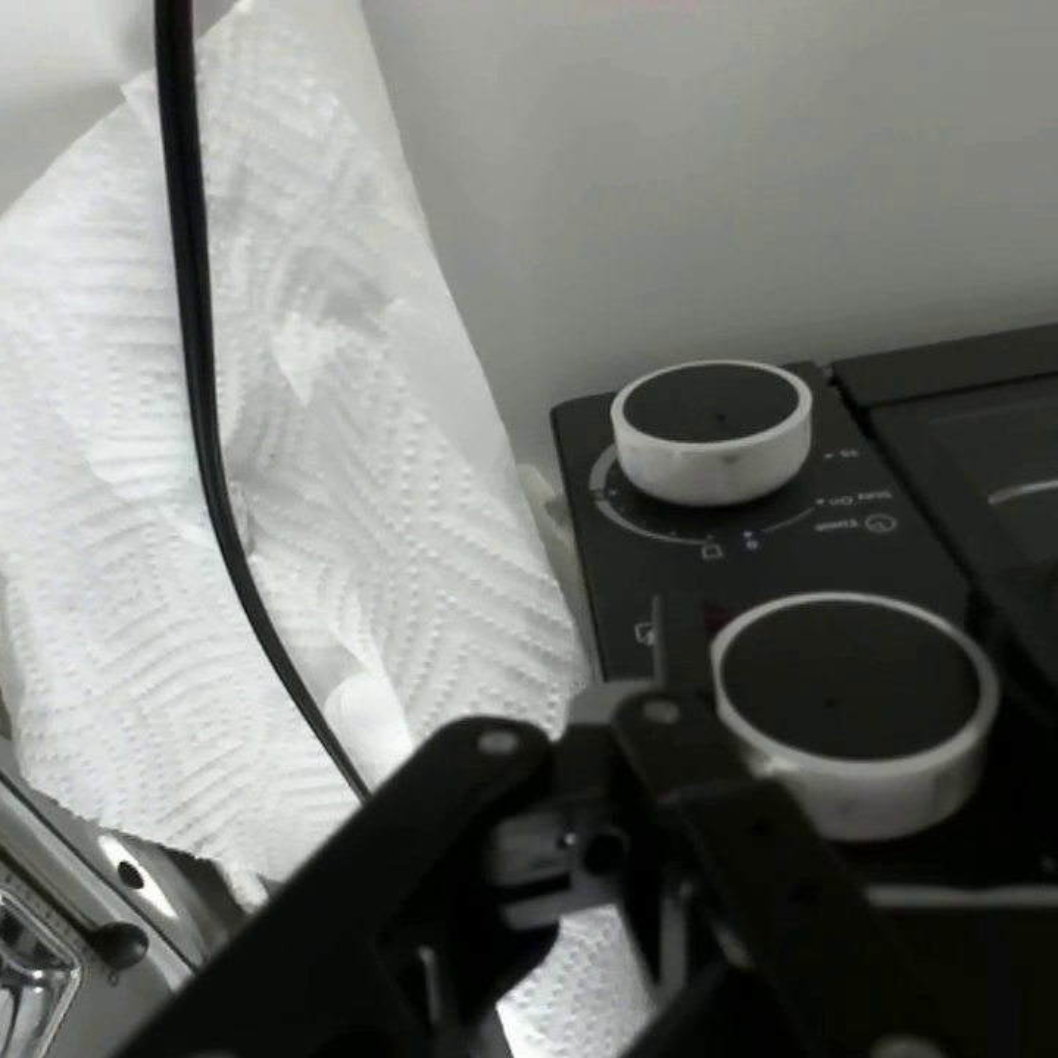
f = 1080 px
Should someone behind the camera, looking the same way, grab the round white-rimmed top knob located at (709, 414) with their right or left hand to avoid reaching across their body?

Right.

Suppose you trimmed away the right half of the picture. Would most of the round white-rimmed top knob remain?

No.

